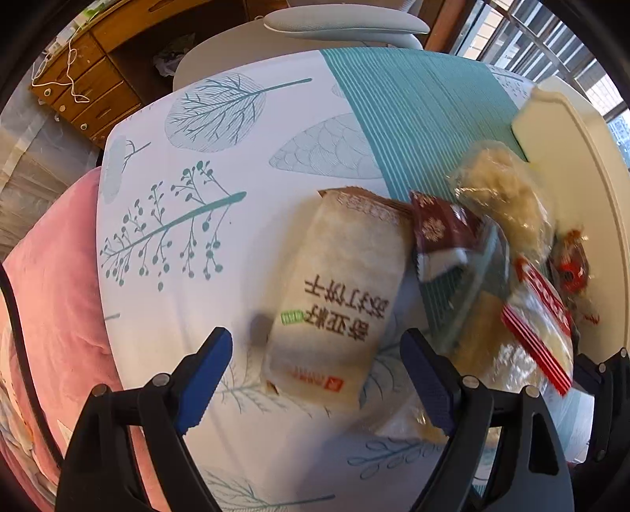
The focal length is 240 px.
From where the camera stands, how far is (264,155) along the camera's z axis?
147mm

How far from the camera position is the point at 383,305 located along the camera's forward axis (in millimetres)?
123

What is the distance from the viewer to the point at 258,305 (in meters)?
0.14

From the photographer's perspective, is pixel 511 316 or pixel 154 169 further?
pixel 154 169

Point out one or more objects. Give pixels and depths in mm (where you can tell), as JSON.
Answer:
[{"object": "red-wrapped sweet", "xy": [570, 268]}, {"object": "tree-print tablecloth", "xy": [196, 189], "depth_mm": 144}, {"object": "beige cracker pack", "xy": [338, 299], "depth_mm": 123}, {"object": "grey chair", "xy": [347, 23]}, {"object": "dark brown packet", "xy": [437, 232], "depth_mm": 119}, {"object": "wooden desk", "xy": [98, 79]}]

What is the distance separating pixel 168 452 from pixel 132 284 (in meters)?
0.14

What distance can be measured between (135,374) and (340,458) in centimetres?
15.6

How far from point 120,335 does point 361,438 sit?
0.601 feet

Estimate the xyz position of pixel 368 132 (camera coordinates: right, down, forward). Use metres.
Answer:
(0.039, -0.095, 0.149)

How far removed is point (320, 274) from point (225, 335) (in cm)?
5.6

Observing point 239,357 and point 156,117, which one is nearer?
point 239,357

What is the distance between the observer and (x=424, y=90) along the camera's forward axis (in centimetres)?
15.7

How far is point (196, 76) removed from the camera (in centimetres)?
38.3

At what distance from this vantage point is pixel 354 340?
4.74 inches

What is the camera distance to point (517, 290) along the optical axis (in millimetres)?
82

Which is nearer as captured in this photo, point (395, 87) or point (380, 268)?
point (380, 268)

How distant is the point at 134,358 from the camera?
13.0 cm

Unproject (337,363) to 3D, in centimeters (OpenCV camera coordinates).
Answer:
(1.2, 5.0, 11.9)
